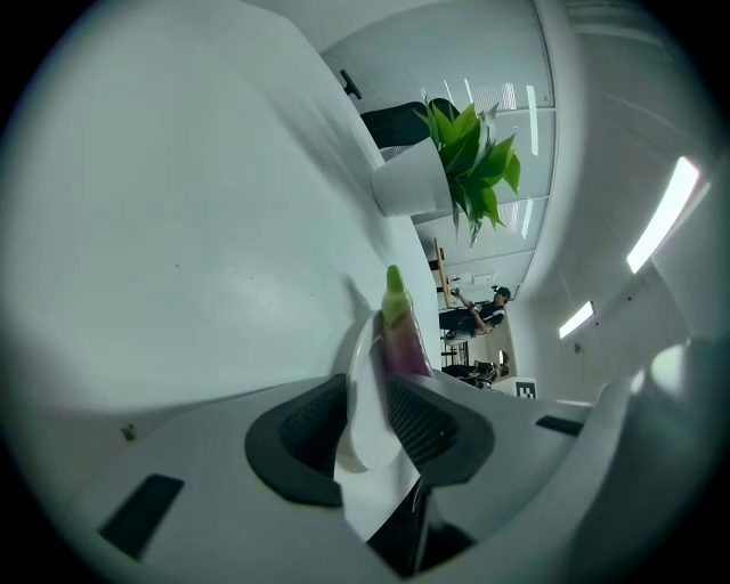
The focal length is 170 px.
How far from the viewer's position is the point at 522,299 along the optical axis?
131.48 inches

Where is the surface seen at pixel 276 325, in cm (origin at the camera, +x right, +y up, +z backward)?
(-4.5, -1.8, -7.9)

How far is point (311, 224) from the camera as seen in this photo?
0.368 feet

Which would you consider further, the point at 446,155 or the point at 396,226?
the point at 396,226

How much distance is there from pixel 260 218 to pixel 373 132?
4.008 ft

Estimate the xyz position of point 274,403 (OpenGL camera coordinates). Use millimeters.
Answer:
(-44, -53, -66)

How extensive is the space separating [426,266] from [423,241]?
2199 millimetres

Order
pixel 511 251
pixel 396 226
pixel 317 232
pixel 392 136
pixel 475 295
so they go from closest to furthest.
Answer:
pixel 317 232, pixel 396 226, pixel 392 136, pixel 511 251, pixel 475 295

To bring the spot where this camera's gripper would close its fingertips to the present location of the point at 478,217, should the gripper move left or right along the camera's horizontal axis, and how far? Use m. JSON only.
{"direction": "right", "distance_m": 0.142}

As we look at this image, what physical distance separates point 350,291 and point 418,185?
16.0 centimetres

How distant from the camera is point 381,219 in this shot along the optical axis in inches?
9.40

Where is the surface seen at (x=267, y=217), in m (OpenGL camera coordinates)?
(-0.054, 0.040, -0.082)

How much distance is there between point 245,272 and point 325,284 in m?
0.055

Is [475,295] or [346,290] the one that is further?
[475,295]

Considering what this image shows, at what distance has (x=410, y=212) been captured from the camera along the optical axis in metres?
0.235

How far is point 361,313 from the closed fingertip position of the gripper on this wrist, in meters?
0.056

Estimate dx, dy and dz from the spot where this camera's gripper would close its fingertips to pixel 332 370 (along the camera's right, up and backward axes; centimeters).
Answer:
(-3.2, -0.2, -0.2)

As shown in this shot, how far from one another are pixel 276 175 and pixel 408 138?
1191 millimetres

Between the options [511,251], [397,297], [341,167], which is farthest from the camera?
[511,251]

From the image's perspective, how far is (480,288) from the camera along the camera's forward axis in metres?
3.381

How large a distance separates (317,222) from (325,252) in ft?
0.074

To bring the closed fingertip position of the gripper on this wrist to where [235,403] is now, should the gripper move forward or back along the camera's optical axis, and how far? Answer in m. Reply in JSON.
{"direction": "back", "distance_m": 0.050}

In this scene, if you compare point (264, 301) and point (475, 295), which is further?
point (475, 295)

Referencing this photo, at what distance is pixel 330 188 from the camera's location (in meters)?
0.137

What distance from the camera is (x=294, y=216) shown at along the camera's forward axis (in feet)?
0.325

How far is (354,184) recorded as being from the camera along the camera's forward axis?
179 mm

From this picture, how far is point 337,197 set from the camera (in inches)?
5.69
